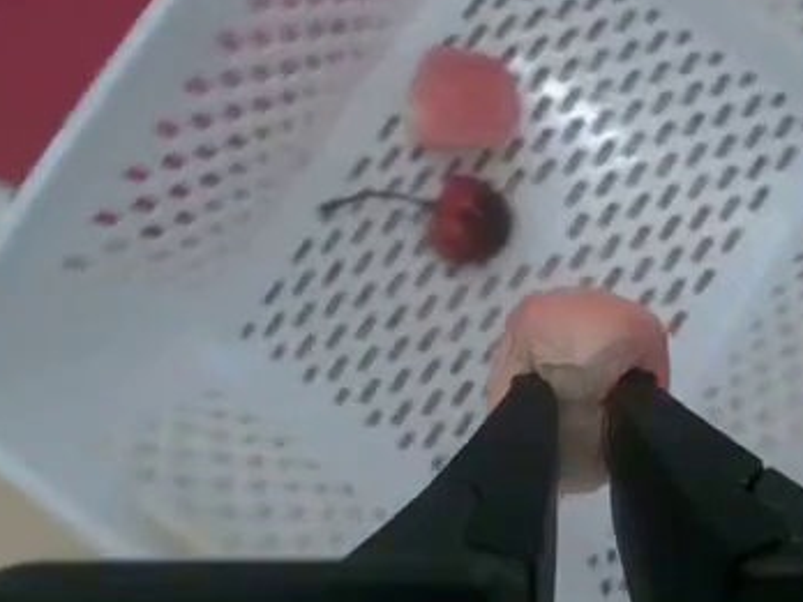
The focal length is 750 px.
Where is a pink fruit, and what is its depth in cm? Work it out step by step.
Pixel: (467, 98)
Edges: (411, 98), (518, 98)
Span in pixels = 518 - 411 = 107 px
Real span ≈ 2.9 cm
Depth = focal length · real span / span in pixels = 750 · 2.9 / 107 = 20.3 cm
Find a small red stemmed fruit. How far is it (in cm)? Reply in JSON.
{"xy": [471, 222], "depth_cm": 20.1}
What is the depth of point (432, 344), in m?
0.217
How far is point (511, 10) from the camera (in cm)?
22.2
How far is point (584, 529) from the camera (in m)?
0.208
